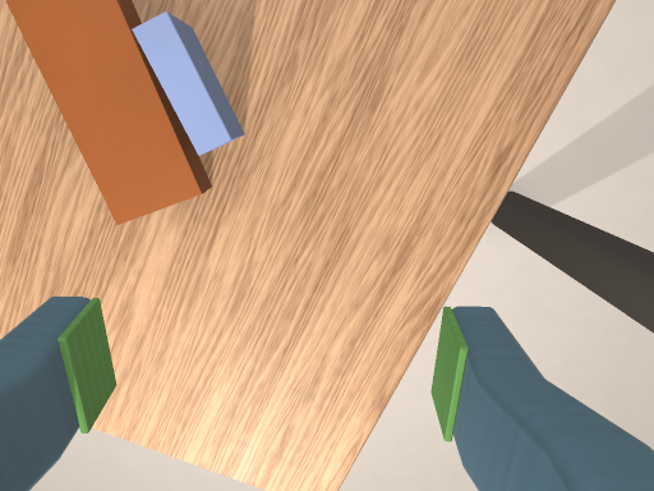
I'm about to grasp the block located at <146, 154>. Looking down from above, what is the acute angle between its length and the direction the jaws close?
69°

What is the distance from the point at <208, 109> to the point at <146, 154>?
0.056 metres

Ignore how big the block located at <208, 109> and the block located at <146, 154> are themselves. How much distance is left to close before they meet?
0.007 metres

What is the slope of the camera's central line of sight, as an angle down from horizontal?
74°

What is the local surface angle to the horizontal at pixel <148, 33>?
0°

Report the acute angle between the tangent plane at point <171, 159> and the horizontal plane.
0°

